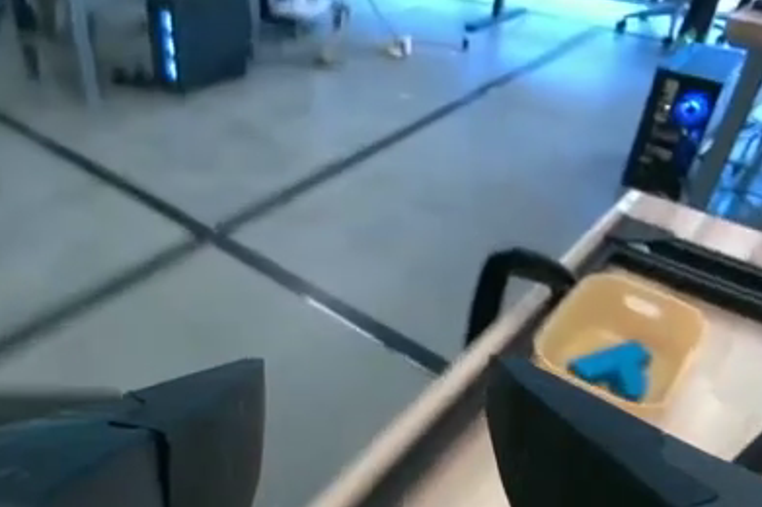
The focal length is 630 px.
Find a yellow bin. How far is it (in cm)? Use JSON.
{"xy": [614, 309], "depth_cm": 58.6}
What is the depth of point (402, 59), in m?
3.779
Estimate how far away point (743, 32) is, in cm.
158.7
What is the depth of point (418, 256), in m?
2.144
